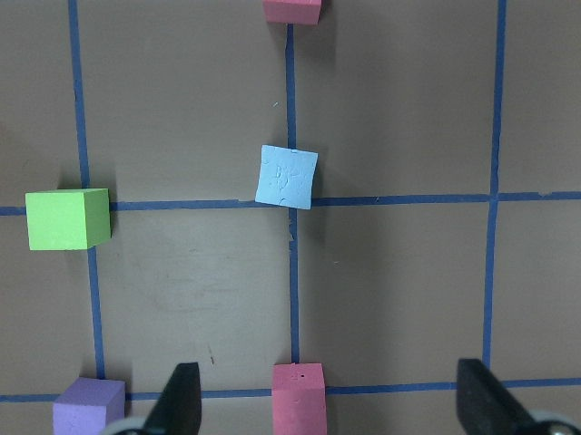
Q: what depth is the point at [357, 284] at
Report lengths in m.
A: 0.514
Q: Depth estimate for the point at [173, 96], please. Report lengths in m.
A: 0.482
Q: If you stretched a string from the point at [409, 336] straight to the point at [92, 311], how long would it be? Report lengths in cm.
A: 39.1
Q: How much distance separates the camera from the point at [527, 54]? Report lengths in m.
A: 0.485
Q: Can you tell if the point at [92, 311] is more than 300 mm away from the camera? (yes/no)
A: Yes
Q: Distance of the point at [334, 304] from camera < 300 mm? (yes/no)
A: No
